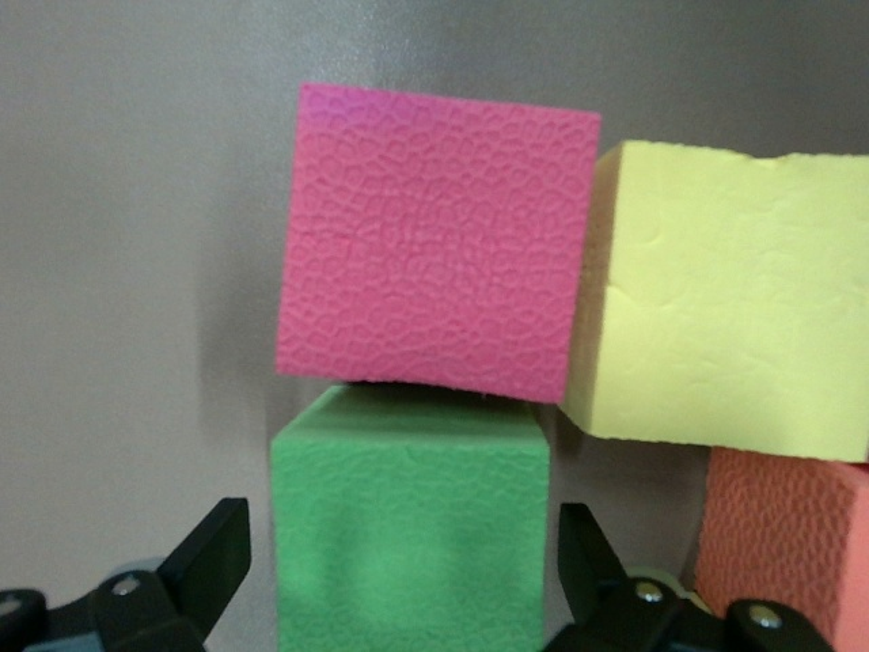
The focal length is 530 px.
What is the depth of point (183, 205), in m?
0.163
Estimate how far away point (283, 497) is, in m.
0.105
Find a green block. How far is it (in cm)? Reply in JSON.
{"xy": [410, 530], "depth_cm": 10.5}
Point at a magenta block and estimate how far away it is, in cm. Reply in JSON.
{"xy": [437, 245], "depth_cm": 10.7}
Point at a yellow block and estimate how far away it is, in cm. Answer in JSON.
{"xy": [727, 300], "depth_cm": 10.7}
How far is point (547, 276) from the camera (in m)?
0.107
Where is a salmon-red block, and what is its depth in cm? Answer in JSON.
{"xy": [788, 545], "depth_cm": 12.9}
